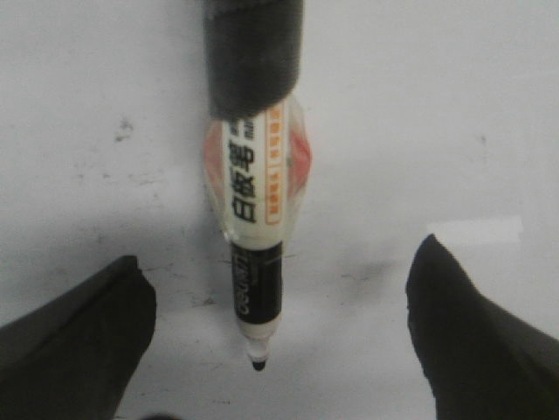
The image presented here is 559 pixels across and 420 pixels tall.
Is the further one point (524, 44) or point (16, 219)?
point (16, 219)

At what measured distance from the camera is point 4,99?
0.381ft

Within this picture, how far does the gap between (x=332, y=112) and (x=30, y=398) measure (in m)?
0.091

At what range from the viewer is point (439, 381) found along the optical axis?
3.77 inches

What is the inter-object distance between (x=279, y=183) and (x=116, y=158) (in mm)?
53

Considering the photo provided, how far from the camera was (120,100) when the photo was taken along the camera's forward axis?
11.6 centimetres

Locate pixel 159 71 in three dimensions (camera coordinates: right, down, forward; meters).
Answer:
(-0.032, -0.031, 0.113)

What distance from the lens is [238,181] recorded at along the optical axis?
0.102 metres

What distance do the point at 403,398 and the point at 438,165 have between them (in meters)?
0.107

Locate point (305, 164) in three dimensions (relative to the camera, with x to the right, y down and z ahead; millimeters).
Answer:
(7, -7, 117)

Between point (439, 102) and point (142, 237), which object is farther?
point (142, 237)

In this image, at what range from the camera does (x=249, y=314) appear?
0.123 m

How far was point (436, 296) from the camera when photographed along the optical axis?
3.86 inches

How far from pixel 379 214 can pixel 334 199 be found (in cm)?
1.5

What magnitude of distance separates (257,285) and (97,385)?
0.045m

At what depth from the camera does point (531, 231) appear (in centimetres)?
13.8

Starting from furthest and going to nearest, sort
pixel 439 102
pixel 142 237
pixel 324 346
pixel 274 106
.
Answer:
pixel 324 346 → pixel 142 237 → pixel 439 102 → pixel 274 106

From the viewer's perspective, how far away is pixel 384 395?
0.178 meters

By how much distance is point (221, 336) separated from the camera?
161 millimetres

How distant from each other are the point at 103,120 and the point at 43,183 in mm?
29

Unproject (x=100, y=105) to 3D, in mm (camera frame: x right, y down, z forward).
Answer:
(-49, -23, 117)

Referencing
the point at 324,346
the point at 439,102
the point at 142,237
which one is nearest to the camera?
the point at 439,102
